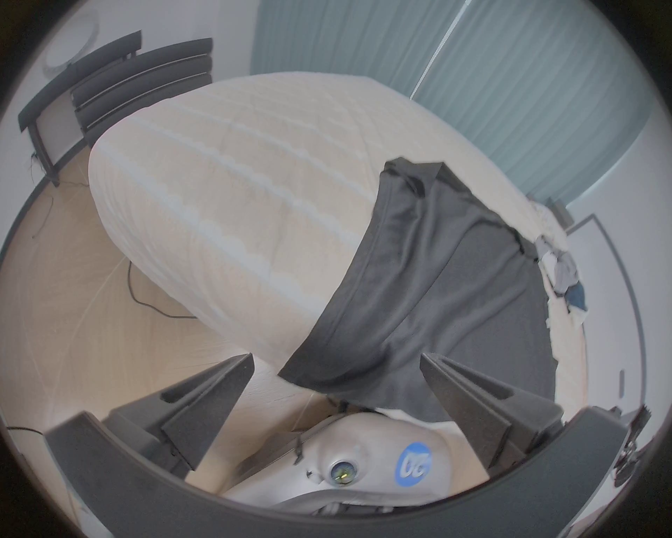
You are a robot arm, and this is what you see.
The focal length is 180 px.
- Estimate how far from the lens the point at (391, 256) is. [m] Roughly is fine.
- Approximately 0.18 metres.
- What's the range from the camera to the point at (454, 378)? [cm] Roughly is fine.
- Estimated at 6 centimetres.
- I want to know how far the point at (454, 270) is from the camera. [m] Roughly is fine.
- 0.20 metres, roughly.
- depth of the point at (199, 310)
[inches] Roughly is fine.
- Close to 8 inches.
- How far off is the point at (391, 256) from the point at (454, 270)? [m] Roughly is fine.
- I'd say 0.10 metres.
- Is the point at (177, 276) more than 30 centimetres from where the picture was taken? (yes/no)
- no
